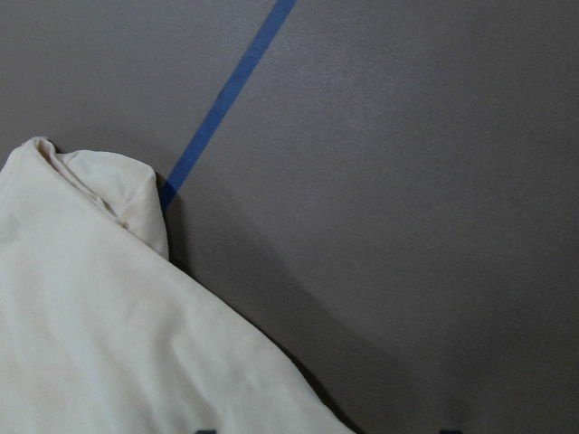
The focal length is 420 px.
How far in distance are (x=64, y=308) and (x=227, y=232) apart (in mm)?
100

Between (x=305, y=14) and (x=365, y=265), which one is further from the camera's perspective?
(x=305, y=14)

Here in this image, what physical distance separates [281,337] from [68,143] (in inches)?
7.34

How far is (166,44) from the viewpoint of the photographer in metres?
0.24

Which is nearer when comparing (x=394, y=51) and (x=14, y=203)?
(x=394, y=51)

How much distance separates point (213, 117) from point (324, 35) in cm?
6.9

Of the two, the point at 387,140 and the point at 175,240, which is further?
the point at 175,240

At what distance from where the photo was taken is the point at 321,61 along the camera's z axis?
198mm

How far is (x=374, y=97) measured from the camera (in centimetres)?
18.5

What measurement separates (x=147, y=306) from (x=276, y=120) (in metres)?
0.11

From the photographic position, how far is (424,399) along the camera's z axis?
16.0 cm

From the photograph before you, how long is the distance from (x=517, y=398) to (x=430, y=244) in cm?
6.2

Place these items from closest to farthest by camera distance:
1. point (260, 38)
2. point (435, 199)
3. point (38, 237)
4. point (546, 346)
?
1. point (546, 346)
2. point (435, 199)
3. point (260, 38)
4. point (38, 237)

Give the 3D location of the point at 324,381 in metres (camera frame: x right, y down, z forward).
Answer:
(0.014, 0.070, 0.177)

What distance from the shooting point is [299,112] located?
0.20m

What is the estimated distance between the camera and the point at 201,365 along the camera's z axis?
0.19 meters

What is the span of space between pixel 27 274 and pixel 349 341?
0.20 metres

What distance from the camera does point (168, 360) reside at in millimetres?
192

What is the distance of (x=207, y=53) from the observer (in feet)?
0.74

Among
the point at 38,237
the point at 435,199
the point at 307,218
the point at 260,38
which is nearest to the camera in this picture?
the point at 435,199

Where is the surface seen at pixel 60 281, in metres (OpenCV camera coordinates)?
(-0.126, 0.036, 0.229)

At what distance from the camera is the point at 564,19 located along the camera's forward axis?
0.517 feet

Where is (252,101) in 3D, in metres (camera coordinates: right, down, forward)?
(-0.019, -0.057, 0.211)
